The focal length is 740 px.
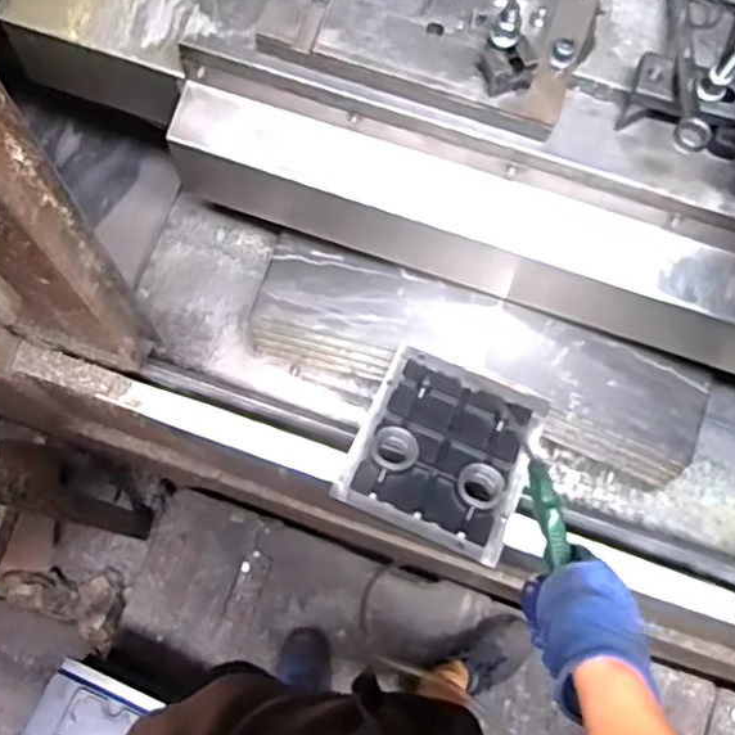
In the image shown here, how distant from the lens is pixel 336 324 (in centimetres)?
104.3

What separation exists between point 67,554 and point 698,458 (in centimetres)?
116.2

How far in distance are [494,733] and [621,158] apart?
35.71 inches

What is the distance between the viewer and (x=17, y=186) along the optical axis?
0.569 meters

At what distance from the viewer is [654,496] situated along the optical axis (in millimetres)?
1126

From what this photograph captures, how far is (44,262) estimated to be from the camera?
65.8 cm

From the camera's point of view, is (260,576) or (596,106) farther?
(260,576)

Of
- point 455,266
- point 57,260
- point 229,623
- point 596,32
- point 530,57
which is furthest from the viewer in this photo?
point 229,623

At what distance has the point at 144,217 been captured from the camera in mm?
1259

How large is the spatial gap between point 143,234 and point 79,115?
260mm

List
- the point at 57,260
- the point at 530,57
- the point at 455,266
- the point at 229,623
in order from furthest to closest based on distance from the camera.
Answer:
the point at 229,623
the point at 455,266
the point at 530,57
the point at 57,260

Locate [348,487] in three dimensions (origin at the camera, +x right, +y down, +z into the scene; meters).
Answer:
(-0.024, 0.144, 0.862)

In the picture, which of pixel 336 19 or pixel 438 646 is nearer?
pixel 336 19

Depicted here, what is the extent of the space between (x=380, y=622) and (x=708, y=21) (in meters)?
0.956

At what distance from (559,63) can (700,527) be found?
68.2 centimetres

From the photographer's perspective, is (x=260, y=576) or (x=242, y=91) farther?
(x=260, y=576)

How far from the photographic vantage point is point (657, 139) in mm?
839

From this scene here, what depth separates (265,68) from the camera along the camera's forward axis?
34.01 inches

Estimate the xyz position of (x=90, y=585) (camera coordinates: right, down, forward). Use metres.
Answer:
(-0.552, 0.436, 1.400)

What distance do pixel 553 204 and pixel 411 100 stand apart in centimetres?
22.3

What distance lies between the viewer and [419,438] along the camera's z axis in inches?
35.92

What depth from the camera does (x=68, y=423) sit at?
41.77 inches

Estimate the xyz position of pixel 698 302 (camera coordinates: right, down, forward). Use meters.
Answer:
(0.358, -0.064, 0.860)
